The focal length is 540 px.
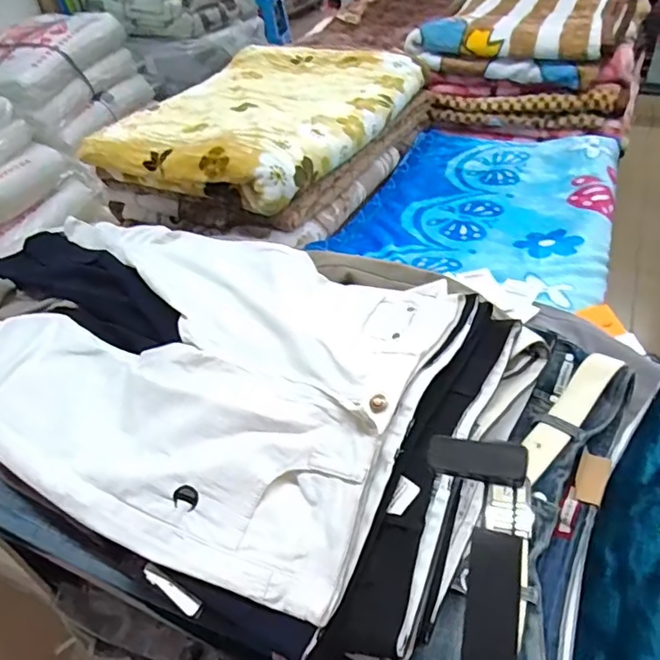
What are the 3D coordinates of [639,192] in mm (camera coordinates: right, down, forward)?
(1336, -595, 2324)

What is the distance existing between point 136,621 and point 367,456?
0.511 metres

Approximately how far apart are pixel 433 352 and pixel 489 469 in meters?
0.253

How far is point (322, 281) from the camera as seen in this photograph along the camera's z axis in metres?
0.742

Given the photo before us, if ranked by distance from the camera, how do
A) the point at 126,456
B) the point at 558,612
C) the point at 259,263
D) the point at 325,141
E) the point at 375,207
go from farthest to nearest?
the point at 375,207
the point at 325,141
the point at 259,263
the point at 126,456
the point at 558,612

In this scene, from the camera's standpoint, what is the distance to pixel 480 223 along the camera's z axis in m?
1.066

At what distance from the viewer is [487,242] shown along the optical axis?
1.013 meters

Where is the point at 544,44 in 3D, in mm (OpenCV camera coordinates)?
(492, -656, 1236)

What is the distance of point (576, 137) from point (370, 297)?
912 millimetres

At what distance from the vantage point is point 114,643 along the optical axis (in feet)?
2.541

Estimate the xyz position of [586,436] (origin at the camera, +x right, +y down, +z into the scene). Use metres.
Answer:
(0.259, 0.107, 0.542)

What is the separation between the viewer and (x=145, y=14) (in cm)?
220.1

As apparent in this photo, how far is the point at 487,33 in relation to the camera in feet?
4.255

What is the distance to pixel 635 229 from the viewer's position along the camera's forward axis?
6.739 feet

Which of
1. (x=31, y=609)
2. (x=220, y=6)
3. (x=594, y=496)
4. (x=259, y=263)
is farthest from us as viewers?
(x=220, y=6)

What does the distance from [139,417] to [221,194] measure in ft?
1.685

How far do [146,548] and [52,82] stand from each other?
1.939m

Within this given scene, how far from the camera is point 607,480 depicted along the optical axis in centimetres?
53.3

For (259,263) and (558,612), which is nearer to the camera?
(558,612)

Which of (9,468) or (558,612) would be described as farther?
(9,468)

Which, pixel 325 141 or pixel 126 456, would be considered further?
pixel 325 141

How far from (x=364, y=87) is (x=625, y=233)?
4.314ft

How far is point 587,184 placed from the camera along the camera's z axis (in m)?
1.110
